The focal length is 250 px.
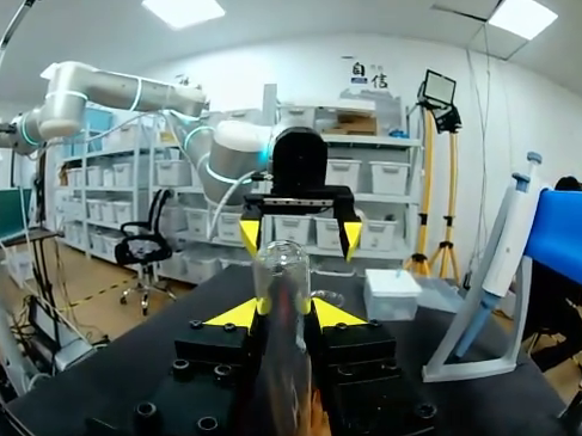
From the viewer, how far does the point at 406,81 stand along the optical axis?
200.8 cm

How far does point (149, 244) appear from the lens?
178.6cm

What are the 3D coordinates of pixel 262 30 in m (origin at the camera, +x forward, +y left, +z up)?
(2.101, 0.294, 1.962)

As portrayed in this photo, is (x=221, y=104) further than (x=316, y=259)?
Yes

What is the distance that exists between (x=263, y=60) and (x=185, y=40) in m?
0.979

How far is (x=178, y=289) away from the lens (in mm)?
2148

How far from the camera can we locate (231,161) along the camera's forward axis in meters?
0.434

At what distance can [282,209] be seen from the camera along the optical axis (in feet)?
1.039

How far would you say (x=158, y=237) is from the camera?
171.3 centimetres

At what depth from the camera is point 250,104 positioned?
236.0 cm

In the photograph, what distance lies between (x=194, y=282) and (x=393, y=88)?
8.541 feet

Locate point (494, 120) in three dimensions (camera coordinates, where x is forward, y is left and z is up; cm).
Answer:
(182.7, -211.1, 98.7)

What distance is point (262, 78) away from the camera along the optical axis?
2.308 m

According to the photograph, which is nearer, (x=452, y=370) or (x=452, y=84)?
(x=452, y=370)

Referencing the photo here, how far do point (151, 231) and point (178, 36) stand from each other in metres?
2.136

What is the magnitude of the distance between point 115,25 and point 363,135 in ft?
9.007

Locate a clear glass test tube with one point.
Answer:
(283, 288)

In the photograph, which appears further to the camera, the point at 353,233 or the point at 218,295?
the point at 218,295
